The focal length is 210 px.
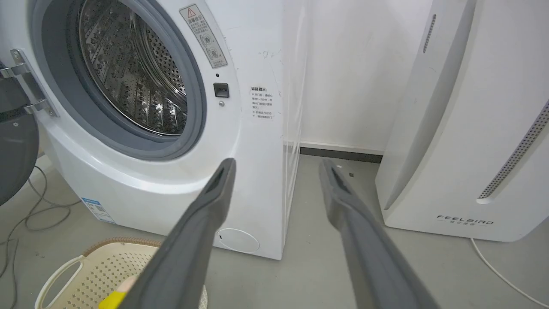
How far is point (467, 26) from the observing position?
1.133 ft

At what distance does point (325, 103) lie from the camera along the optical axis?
2.688 feet

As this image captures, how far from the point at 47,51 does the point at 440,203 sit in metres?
0.923

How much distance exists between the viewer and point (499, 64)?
0.338 metres

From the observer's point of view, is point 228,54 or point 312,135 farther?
point 312,135

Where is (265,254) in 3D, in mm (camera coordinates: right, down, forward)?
(-21, 273, 564)

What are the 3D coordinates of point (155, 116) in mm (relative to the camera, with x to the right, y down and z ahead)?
(-387, -118, 688)

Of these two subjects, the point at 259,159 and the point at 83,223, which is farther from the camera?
the point at 83,223

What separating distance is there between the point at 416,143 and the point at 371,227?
534 millimetres

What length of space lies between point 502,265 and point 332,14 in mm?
881

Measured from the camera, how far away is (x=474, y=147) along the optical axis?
1.399 ft

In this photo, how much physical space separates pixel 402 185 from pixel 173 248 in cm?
65.5

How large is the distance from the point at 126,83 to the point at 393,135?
85.5cm

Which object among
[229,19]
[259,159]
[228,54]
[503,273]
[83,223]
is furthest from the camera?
[83,223]

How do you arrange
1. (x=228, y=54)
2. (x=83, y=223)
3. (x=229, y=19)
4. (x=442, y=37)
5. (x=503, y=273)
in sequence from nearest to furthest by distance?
(x=229, y=19)
(x=228, y=54)
(x=442, y=37)
(x=503, y=273)
(x=83, y=223)

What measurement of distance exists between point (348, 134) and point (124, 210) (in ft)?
2.691

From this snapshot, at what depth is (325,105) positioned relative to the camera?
2.701 ft

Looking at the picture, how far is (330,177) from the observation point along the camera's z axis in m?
0.099

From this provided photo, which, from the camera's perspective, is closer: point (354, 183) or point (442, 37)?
point (442, 37)

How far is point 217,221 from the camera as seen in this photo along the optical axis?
0.275 ft

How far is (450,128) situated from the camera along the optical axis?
416 mm

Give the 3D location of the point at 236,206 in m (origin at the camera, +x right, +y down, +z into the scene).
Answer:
(-0.081, 0.117, 0.458)

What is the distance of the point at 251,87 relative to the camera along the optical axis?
0.292 metres
